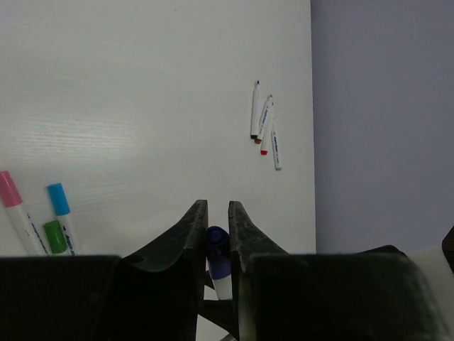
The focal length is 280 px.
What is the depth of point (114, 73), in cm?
31.0
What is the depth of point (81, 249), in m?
0.281
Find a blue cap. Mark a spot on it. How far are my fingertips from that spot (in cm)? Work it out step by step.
Where the fingertips would meet: at (218, 204), depth ≈ 14.9 cm
Blue cap: at (55, 191), depth ≈ 26.1 cm
Forward = object depth − fingertip depth = 26.1 − 14.9 = 11.2 cm
Right of the fingertips ≈ -15.9 cm
Down from the fingertips ≈ 0.0 cm
Straight-line distance = √(forward² + right² + down²) = √(11.2² + (-15.9)² + 0.0²) = 19.4 cm
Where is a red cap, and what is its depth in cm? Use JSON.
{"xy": [10, 195], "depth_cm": 23.4}
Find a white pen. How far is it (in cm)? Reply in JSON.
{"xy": [256, 95], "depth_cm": 51.8}
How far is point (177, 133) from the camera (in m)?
0.379
